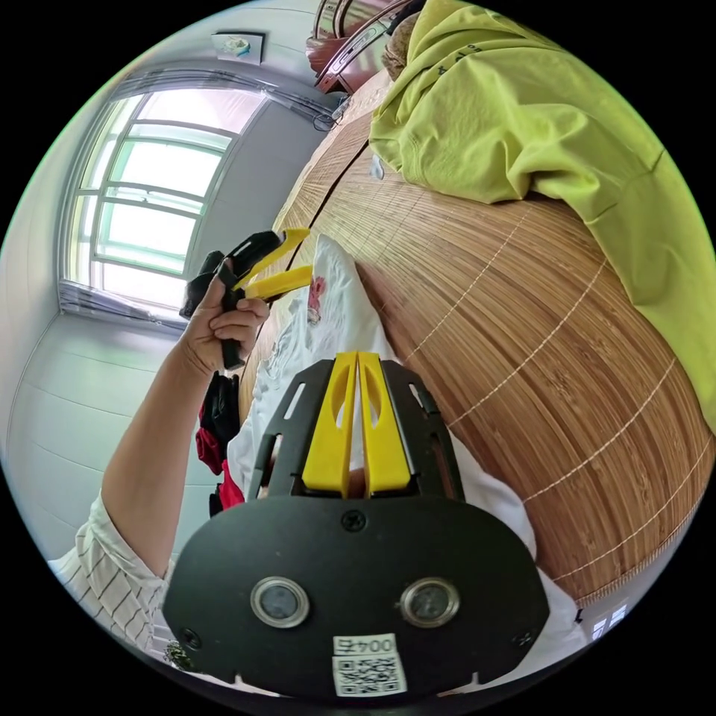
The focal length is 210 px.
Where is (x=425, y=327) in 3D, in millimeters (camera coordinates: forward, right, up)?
(222, 73, 40)

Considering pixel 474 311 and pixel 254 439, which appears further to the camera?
pixel 254 439

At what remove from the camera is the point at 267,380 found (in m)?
0.619

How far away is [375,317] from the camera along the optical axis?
10.64 inches

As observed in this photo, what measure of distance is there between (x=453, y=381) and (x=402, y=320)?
102 mm

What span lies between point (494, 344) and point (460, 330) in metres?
0.037

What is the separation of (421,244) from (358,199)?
288mm

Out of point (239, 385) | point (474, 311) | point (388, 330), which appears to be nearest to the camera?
point (474, 311)

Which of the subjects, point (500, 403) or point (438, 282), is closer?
point (500, 403)

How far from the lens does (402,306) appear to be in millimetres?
255

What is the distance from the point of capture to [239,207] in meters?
1.718

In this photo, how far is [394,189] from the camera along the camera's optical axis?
0.302 meters

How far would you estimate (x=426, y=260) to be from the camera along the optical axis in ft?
0.760

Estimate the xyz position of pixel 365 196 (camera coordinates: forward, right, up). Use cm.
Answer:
(37.6, 1.4, 36.9)

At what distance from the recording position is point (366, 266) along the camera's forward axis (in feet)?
1.080

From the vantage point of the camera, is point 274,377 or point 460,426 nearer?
point 460,426

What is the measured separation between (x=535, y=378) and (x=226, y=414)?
123.4 centimetres

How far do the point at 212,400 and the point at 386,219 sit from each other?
1.238 metres

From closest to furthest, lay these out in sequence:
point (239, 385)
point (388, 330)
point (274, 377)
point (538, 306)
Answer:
point (538, 306), point (388, 330), point (274, 377), point (239, 385)

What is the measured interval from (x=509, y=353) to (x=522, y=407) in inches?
1.78

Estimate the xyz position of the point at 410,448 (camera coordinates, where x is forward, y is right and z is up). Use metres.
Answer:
(0.069, 0.018, -0.030)

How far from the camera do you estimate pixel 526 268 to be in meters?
0.137

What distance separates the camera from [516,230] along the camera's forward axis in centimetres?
14.2
